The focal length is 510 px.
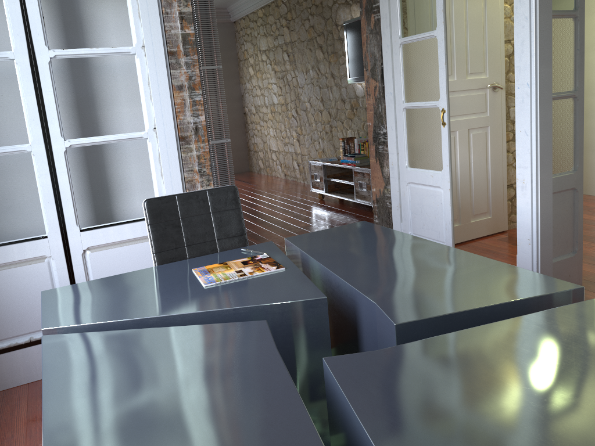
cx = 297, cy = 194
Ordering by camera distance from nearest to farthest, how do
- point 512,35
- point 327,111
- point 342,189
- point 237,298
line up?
point 237,298, point 512,35, point 342,189, point 327,111

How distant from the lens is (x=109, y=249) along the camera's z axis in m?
2.69

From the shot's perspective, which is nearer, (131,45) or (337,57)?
(131,45)

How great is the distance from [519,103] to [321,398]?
1.86 metres

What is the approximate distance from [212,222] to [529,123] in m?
1.68

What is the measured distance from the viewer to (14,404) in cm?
240

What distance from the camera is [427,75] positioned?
10.8 ft

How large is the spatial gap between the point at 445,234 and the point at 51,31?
8.68ft

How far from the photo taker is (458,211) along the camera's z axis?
13.6 ft

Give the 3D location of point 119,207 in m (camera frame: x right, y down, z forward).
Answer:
(-1.04, 0.08, 3.02)

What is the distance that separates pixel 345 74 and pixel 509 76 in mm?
2516

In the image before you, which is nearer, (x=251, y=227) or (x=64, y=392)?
(x=64, y=392)

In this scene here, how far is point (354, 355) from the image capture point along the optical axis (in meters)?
1.24

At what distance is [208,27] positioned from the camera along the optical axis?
273cm

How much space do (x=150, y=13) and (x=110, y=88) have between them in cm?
54

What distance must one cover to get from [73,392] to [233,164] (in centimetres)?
874

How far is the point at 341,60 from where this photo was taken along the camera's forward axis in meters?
6.43

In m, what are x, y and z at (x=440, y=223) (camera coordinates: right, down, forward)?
(0.95, 0.19, 3.42)

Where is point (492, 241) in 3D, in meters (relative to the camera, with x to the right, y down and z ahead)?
(1.58, 0.39, 4.17)

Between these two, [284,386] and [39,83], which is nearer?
[284,386]

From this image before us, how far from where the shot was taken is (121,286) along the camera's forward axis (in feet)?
6.22

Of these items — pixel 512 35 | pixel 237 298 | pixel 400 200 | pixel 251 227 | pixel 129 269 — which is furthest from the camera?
pixel 251 227

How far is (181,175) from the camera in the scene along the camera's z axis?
280 cm
